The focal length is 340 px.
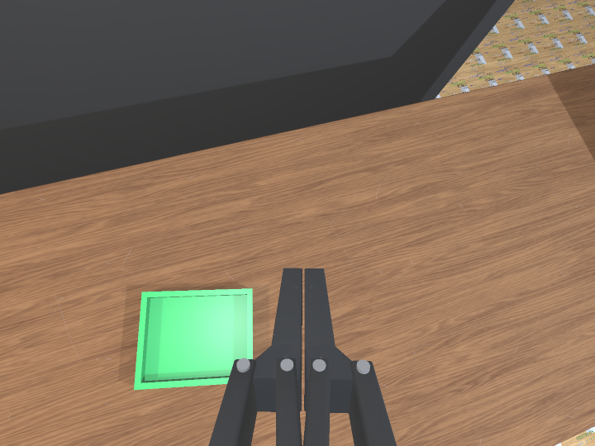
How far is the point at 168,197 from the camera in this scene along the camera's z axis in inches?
18.10

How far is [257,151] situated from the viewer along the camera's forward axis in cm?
49.4

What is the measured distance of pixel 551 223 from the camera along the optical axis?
0.519 meters

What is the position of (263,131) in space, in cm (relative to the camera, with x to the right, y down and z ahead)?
(-10.3, -27.3, 101.3)

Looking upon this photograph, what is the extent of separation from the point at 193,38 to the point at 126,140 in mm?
357

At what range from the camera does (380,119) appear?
534mm

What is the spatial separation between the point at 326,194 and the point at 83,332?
0.353 metres

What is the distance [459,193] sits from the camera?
1.688 feet

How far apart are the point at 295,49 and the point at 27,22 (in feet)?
1.520

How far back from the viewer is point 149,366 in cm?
40.0

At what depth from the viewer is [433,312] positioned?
46.0 centimetres

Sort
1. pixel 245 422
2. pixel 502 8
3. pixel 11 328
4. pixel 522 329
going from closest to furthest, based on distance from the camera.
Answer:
1. pixel 245 422
2. pixel 11 328
3. pixel 522 329
4. pixel 502 8

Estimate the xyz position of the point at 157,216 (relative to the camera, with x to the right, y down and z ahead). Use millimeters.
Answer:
(-187, -8, 451)

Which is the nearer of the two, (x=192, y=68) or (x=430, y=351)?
(x=430, y=351)

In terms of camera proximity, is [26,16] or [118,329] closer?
[118,329]

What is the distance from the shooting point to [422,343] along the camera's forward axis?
0.447 meters

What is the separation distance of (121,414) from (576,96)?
845 millimetres
